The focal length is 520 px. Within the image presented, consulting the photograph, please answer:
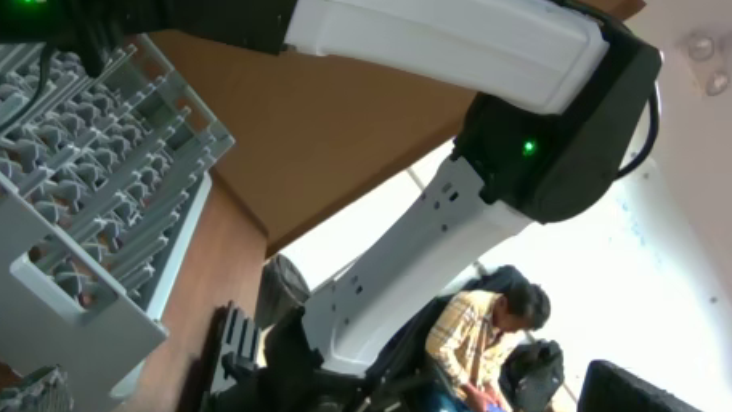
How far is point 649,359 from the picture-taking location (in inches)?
113.93

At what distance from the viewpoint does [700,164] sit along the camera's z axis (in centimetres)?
257.6

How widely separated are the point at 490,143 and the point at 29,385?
319mm

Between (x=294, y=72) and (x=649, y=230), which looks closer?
(x=294, y=72)

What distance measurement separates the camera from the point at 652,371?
2915 mm

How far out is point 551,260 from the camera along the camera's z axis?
2699 millimetres

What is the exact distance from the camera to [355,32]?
236 millimetres

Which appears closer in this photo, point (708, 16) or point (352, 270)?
point (352, 270)

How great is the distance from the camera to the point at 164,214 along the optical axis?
544mm

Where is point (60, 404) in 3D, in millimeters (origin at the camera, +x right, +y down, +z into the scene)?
(-54, 35, 88)

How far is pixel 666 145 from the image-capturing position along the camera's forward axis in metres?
2.55

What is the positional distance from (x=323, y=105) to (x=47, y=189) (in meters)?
0.50

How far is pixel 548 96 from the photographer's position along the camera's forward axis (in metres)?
0.30

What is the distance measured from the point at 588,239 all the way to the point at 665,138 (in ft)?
1.92

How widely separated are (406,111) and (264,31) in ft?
2.30

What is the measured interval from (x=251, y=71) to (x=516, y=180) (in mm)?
613

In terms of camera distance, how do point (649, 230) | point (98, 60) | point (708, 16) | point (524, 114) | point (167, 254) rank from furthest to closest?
point (649, 230)
point (708, 16)
point (167, 254)
point (524, 114)
point (98, 60)

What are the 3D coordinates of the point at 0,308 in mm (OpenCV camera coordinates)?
(-245, 69, 330)

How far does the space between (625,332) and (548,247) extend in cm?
67.1

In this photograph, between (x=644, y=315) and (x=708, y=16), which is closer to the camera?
(x=708, y=16)

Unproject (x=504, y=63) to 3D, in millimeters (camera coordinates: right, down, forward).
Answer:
(73, -75, 281)

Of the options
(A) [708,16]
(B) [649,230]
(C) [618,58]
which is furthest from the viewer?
(B) [649,230]

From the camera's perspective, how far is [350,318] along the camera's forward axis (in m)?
0.41
